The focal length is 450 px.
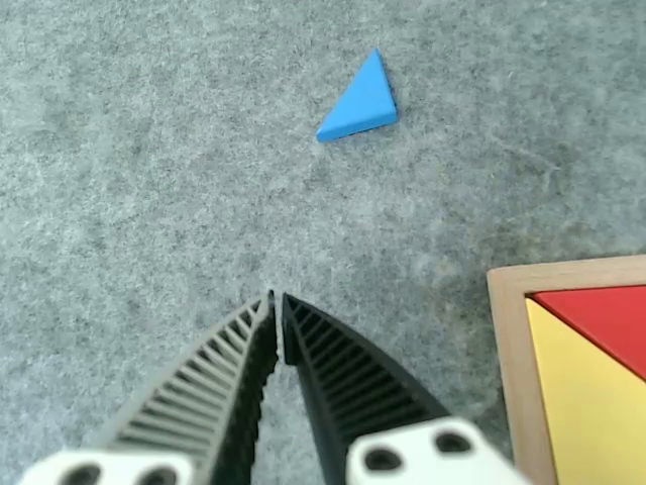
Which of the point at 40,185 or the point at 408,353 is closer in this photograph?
the point at 408,353

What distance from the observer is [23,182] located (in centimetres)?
21.0

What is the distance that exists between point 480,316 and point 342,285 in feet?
0.164

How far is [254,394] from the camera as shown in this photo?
3.97 inches

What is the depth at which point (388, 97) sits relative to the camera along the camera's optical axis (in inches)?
7.13

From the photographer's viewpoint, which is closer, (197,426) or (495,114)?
(197,426)

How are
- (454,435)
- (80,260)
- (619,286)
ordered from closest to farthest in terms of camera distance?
1. (454,435)
2. (619,286)
3. (80,260)

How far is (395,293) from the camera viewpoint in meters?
0.166

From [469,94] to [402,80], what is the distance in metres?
0.027

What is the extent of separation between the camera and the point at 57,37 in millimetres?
227

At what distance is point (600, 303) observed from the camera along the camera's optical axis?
0.483ft

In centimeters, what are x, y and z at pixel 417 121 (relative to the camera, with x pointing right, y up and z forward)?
(3.8, 4.9, 18.0)

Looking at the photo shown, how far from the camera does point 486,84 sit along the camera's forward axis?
176 millimetres

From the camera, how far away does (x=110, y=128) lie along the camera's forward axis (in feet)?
0.683

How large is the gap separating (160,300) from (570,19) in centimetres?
19.4

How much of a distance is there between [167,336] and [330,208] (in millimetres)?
82

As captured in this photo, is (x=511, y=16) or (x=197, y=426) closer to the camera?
(x=197, y=426)

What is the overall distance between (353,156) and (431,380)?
3.52 inches

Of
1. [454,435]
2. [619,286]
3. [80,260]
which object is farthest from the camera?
[80,260]

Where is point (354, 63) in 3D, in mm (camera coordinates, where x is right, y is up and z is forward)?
(14, 76, 192)

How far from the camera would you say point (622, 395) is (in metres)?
0.139

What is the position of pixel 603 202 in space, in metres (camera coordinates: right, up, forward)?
(0.098, 0.015, 0.159)

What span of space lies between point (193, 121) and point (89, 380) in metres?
0.115
